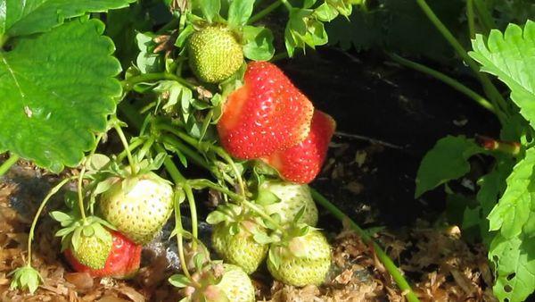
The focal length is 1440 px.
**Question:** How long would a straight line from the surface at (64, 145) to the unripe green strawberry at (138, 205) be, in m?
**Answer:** roughly 0.055 metres

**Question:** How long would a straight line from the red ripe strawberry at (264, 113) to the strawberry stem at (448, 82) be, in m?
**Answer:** roughly 0.150 metres

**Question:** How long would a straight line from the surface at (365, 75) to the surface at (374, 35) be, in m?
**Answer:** roughly 0.024 metres

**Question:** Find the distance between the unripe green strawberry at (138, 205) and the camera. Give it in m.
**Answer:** roughly 0.593 metres

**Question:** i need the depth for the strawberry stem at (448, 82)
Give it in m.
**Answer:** roughly 0.713 metres

